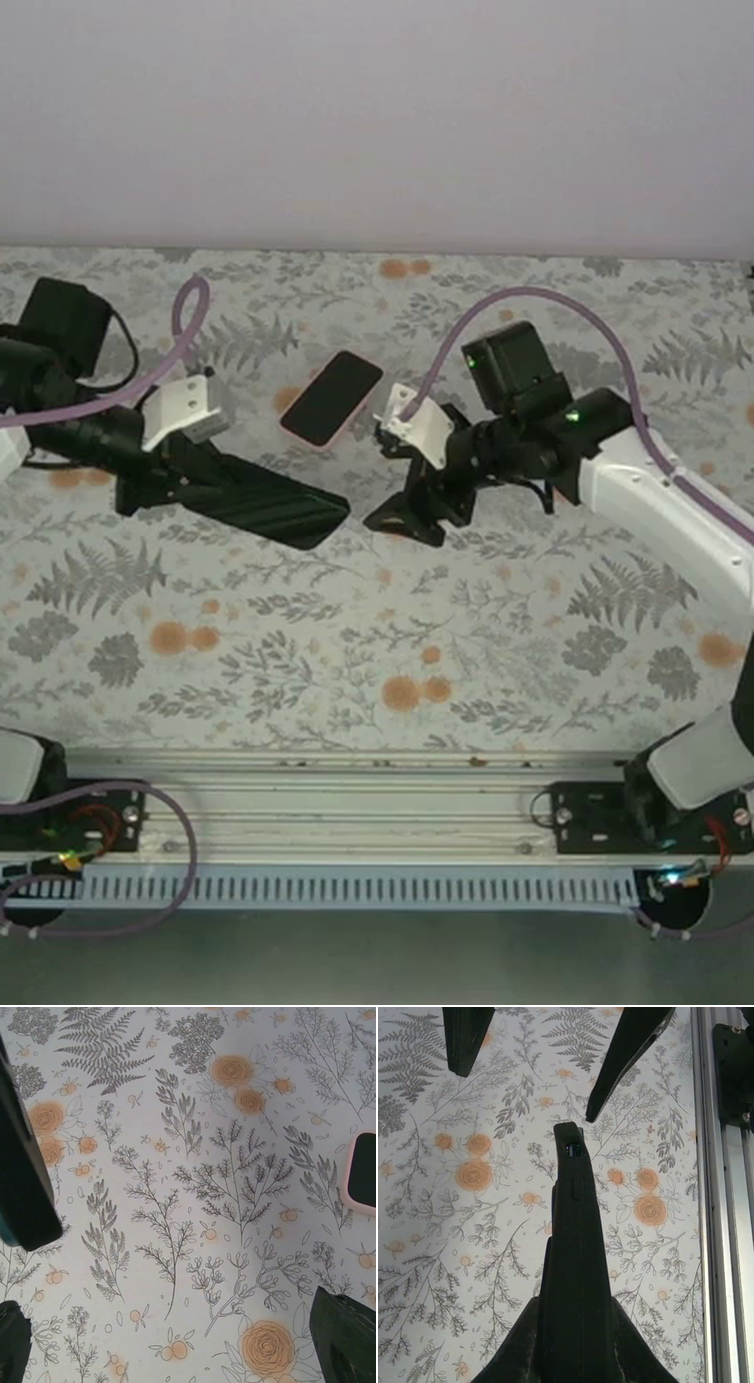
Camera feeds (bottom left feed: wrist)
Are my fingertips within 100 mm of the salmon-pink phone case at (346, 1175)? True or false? False.
